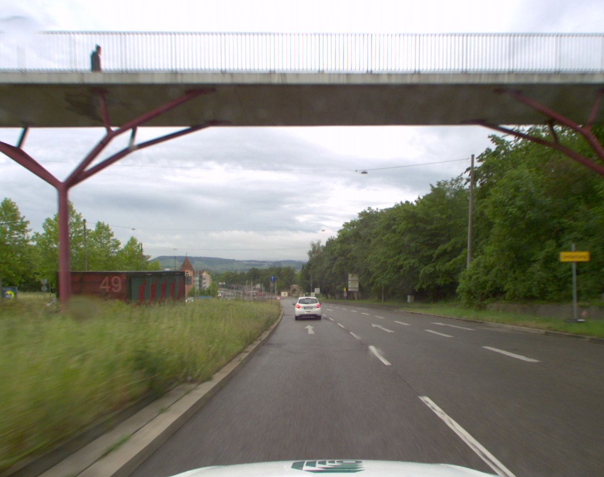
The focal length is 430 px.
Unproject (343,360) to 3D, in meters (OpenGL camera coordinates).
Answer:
(1.01, -2.91, -10.13)

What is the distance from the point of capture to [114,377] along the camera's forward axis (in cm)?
537

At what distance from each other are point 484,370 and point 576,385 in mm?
1800

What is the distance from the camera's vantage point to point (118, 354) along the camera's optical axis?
18.9 ft

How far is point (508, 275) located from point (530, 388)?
18.3 m

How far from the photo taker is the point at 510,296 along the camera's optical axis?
72.0 feet

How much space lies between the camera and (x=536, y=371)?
811cm

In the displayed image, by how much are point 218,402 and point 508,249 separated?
59.8ft

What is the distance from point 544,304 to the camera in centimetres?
1896

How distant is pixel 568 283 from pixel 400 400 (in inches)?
663

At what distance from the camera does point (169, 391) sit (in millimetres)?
6240

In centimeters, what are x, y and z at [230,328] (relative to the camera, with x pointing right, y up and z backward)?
(-213, -270, -1288)

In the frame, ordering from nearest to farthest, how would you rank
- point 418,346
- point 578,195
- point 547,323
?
point 418,346, point 547,323, point 578,195

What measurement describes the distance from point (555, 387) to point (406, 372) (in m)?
2.64

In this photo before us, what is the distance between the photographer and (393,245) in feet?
153

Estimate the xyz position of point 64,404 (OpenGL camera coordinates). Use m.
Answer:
(-2.13, -1.49, -3.85)

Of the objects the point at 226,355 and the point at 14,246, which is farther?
the point at 14,246

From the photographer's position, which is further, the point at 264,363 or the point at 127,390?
the point at 264,363

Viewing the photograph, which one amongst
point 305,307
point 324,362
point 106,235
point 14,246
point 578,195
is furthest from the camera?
point 106,235

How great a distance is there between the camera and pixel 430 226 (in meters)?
42.1

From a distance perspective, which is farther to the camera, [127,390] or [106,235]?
[106,235]

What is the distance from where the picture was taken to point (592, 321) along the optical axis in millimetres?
14026

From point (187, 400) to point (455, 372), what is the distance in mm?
5129
